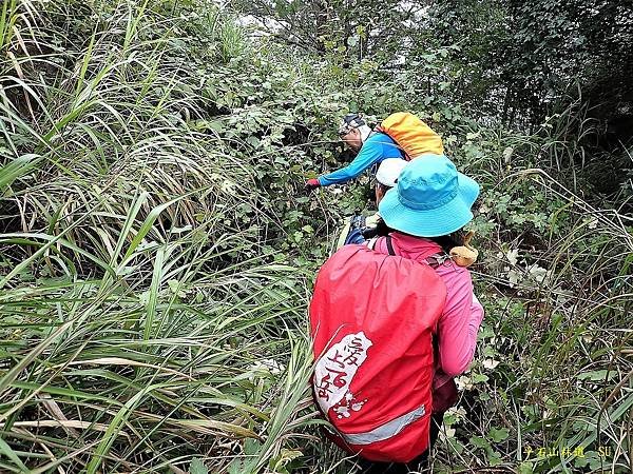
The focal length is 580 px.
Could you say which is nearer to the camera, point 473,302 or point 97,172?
point 473,302

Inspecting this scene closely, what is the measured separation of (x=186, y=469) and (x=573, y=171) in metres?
3.86

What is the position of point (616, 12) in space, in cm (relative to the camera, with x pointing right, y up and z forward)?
(225, 168, 435)

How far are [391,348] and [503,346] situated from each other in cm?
144

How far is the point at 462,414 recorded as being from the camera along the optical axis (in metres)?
2.26

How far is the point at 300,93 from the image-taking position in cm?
421

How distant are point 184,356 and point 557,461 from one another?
3.79 ft

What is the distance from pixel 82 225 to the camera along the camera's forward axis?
2367mm

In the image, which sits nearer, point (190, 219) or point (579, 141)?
point (190, 219)

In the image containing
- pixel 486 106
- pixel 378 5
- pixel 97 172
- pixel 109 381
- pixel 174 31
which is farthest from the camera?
pixel 378 5

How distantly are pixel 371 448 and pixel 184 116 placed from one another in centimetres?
253

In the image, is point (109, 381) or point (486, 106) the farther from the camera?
point (486, 106)

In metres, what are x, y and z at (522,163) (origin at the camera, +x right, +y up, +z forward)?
(1.60, 0.57, 4.51)

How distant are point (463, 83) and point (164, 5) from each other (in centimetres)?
295

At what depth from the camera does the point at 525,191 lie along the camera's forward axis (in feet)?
13.0

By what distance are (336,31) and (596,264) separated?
531 centimetres

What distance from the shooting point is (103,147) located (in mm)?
2750

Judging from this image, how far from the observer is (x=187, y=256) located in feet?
7.55

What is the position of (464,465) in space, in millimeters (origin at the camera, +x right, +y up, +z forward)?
(505, -777, 1979)

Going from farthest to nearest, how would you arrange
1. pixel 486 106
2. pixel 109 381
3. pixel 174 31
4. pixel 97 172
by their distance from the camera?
pixel 486 106, pixel 174 31, pixel 97 172, pixel 109 381

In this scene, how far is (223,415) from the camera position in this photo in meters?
1.57

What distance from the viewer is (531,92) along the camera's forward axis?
534 cm

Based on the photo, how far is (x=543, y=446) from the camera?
78.5 inches
